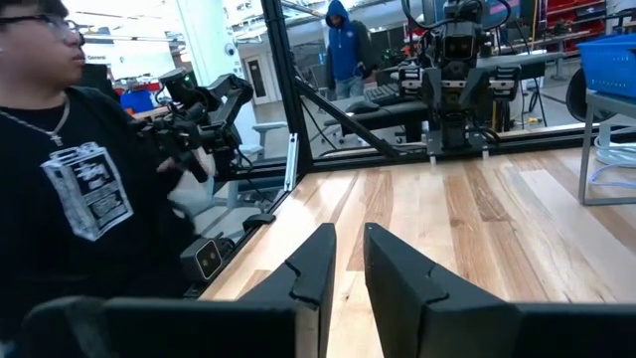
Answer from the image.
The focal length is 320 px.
To reach the blue bin seen at (x=608, y=54), the hand has to go right.
In the gripper's forward direction, the gap from the tips to the blue bin seen at (x=608, y=54) measures 277mm.
To line up on the blue bin seen at (x=608, y=54), the camera view shows the gripper should go up.
